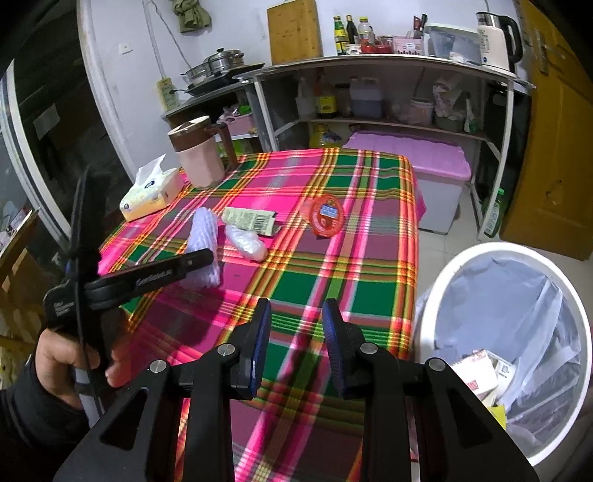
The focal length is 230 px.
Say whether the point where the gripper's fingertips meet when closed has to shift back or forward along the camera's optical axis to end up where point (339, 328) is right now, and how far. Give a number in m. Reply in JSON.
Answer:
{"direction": "back", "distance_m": 0.036}

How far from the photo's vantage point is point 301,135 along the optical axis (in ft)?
4.04

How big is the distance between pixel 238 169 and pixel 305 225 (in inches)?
10.32

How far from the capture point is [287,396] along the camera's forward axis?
0.478 feet

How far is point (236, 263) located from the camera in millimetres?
258

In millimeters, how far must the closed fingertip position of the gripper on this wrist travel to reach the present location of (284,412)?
84

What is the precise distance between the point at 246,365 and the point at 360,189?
0.964 feet

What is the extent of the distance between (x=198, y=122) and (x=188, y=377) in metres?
0.41

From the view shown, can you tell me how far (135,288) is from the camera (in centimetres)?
12.4

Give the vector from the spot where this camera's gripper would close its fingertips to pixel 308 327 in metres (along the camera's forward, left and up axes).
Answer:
(0.056, -0.011, -0.030)

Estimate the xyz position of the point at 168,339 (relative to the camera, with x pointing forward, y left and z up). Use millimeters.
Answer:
(199, 132, -94)

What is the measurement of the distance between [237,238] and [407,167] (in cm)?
29.9

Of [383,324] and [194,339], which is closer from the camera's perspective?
[383,324]

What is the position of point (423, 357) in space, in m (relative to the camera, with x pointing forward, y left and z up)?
(0.135, -0.095, -0.080)

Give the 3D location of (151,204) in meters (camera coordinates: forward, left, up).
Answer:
(0.390, 0.289, 0.092)

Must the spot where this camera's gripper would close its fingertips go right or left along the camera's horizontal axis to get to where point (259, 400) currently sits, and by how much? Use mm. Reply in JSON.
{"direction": "left", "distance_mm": 28}

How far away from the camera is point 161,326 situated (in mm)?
212

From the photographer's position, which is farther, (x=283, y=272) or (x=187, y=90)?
(x=187, y=90)

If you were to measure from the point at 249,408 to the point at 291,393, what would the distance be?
0.04m

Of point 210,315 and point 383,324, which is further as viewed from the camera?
point 210,315

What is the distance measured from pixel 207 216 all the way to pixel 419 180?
2.492 feet

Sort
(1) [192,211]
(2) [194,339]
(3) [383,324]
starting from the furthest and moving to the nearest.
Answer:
(1) [192,211]
(2) [194,339]
(3) [383,324]

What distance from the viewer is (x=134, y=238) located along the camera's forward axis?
0.36 meters

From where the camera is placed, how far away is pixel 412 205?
270 mm

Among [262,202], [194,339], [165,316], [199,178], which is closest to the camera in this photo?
[194,339]

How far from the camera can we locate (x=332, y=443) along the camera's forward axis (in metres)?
0.11

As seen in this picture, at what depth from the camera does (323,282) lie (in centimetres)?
21.5
